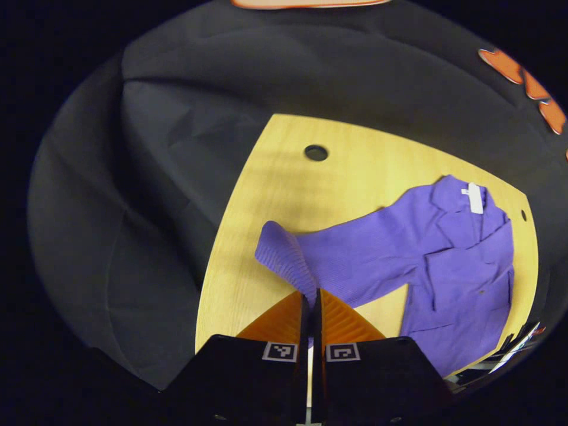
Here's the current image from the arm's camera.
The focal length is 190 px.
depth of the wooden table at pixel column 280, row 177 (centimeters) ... 37.8
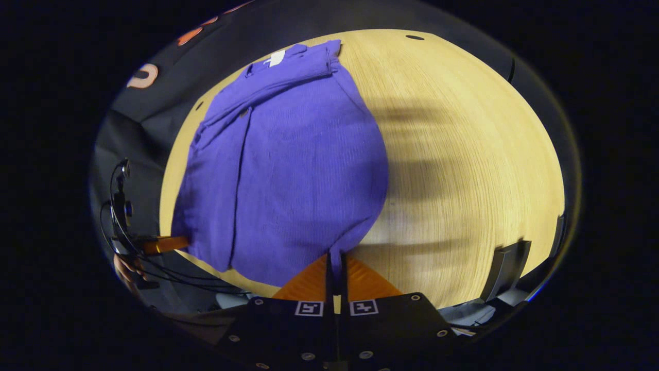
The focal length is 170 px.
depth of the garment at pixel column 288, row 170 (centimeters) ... 16.6
